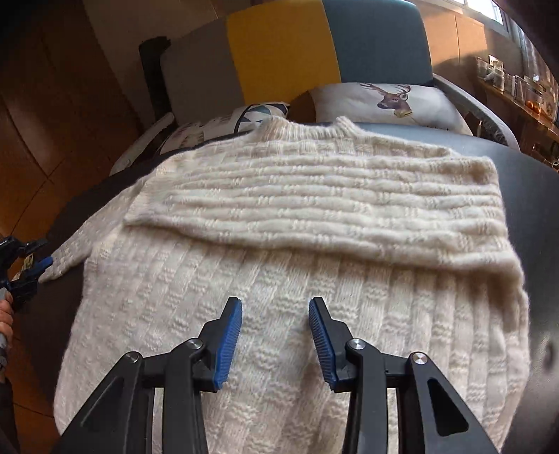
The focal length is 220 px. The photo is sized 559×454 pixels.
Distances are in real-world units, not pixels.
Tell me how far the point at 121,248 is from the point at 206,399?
0.633 ft

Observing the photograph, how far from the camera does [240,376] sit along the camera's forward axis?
0.103 metres

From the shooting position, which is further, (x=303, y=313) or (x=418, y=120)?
(x=418, y=120)

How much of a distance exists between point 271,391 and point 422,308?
104 mm

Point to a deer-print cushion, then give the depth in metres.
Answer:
(389, 104), 0.489 metres

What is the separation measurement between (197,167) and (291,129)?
13.1 cm

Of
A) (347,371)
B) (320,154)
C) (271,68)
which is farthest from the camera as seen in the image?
(271,68)

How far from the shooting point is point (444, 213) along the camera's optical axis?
0.443 ft

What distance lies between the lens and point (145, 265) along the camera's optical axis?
0.572ft

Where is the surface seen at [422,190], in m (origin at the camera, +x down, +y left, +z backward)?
(-0.033, -0.122, -0.157)

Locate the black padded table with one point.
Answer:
[547,224]

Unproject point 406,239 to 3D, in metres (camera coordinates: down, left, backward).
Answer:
(0.007, -0.084, -0.127)

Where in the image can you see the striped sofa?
(279,51)

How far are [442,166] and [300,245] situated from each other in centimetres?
16.3

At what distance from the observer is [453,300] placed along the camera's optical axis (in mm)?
104

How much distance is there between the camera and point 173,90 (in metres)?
0.760

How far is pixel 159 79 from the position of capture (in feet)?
2.459

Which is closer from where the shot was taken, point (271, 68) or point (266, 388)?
point (266, 388)

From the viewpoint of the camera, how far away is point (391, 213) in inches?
5.89

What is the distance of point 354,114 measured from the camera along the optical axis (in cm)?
51.7
